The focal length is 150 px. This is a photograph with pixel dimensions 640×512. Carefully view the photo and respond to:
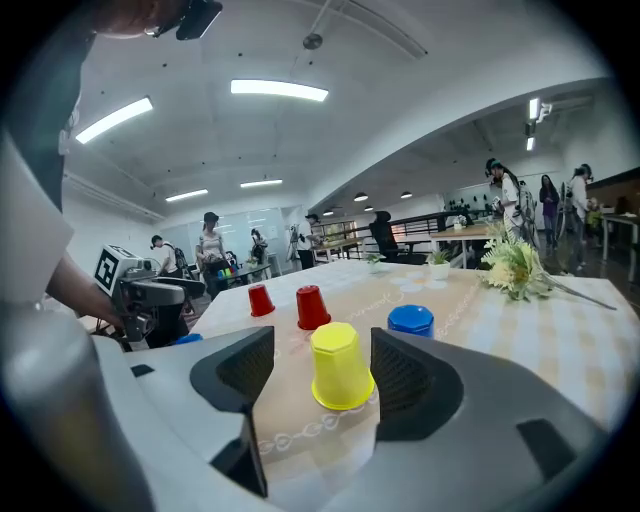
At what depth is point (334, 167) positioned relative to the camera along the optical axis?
373.4cm

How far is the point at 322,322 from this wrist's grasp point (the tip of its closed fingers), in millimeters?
202

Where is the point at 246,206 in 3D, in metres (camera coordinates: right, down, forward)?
(-2.504, -1.664, 4.653)

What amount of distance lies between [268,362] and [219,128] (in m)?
4.18

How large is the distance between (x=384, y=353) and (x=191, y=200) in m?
6.02

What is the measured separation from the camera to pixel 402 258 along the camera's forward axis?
1.84 metres

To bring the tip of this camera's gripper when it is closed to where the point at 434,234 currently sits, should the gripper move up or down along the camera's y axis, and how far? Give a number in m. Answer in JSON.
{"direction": "up", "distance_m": 0.305}

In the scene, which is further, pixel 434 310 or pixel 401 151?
pixel 401 151

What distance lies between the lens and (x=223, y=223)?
4.46 m

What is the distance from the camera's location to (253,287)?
0.41 m

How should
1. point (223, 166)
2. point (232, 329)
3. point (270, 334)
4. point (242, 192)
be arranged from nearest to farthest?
point (270, 334) → point (232, 329) → point (223, 166) → point (242, 192)

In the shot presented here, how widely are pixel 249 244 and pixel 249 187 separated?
6.354ft

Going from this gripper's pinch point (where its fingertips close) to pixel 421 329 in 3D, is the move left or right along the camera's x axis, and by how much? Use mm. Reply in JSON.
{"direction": "right", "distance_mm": 102}

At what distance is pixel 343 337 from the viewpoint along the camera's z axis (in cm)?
13.4

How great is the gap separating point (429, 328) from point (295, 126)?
417.6 cm

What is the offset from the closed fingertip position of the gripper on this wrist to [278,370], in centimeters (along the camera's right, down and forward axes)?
(-5.6, 11.6, 8.1)

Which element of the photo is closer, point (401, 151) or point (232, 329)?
point (232, 329)

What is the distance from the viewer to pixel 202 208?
13.425 feet

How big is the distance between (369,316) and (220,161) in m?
5.19

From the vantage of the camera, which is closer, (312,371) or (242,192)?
(312,371)

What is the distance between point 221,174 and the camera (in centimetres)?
403.9

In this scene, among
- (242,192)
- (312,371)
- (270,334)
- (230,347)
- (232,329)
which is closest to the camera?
(230,347)

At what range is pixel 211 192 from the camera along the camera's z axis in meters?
4.11

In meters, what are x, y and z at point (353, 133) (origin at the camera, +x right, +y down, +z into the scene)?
(0.719, -2.722, 2.786)

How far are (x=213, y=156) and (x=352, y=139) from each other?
361.4cm

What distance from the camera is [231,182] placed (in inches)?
169.14

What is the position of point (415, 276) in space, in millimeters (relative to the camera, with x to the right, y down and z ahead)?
(307, 67, 445)
